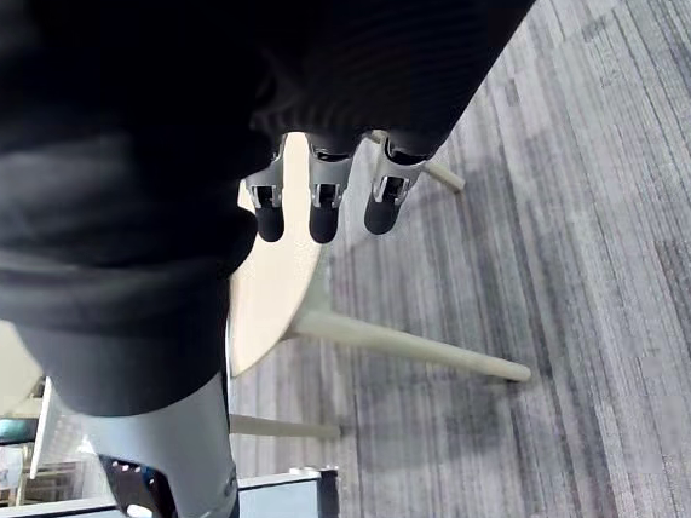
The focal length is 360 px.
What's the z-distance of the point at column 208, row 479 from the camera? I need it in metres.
approximately 0.072 m

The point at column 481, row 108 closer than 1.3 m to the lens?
yes

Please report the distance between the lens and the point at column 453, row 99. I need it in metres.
approximately 0.076 m

